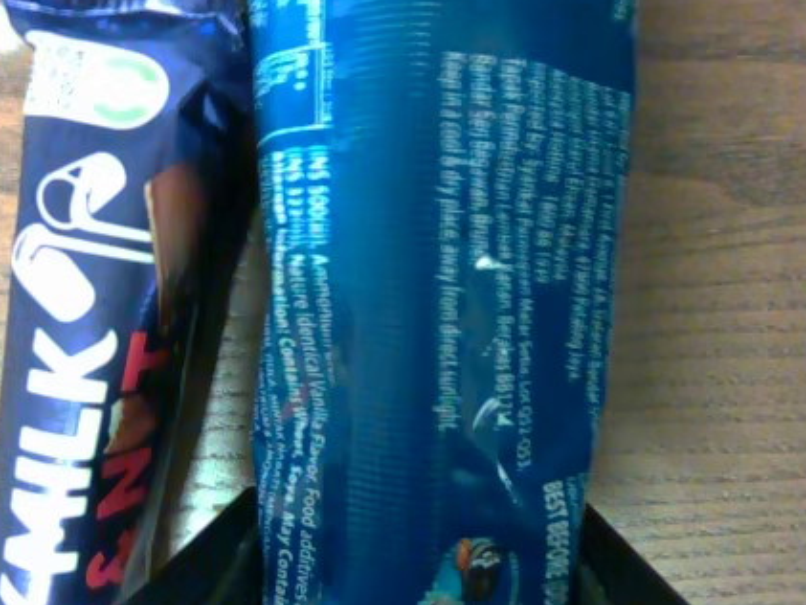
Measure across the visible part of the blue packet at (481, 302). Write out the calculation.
True size: about 3.9 cm
Edge pixels: (270, 302), (613, 302)
Size in the image = 613 - 270 = 343 px
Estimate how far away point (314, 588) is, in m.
0.067
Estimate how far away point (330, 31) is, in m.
0.064
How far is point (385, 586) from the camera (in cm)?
6.4
